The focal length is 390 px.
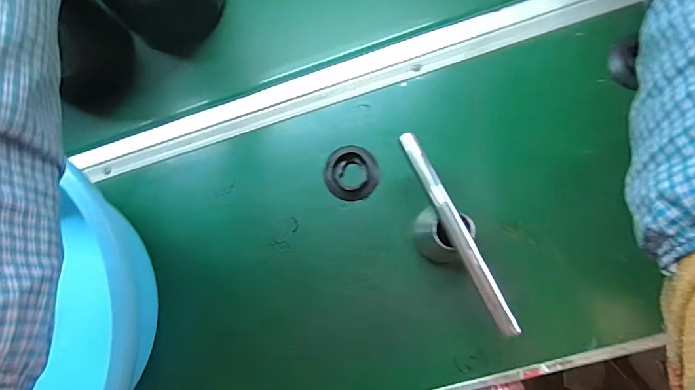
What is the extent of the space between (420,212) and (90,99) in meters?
0.407

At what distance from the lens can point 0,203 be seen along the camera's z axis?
0.544 feet

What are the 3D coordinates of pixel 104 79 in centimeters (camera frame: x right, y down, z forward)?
(-29.9, -14.2, 46.1)

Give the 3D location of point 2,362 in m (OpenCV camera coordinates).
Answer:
(-0.144, 0.070, 0.151)

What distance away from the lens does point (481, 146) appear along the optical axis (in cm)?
43.8

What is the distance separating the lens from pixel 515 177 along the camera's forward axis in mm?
421

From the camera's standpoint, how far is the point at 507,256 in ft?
1.388

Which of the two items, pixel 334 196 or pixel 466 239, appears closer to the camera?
pixel 466 239

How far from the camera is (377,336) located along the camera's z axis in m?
0.437

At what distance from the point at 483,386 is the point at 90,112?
533 mm

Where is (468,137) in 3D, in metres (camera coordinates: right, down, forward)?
(0.132, -0.062, 0.443)

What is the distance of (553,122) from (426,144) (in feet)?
0.419

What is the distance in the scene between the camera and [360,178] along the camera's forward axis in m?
0.432

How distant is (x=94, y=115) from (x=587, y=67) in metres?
0.557

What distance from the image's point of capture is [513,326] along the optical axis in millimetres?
349

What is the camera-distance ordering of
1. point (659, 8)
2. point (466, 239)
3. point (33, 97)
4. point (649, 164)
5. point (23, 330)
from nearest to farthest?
1. point (23, 330)
2. point (33, 97)
3. point (649, 164)
4. point (659, 8)
5. point (466, 239)

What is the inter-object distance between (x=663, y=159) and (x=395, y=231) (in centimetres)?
24.7

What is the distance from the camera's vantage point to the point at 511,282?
42.2 cm

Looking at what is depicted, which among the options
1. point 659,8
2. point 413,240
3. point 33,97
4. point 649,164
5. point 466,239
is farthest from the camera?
point 413,240

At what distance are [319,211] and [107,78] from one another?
0.313 meters

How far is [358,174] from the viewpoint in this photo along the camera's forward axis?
0.436 m
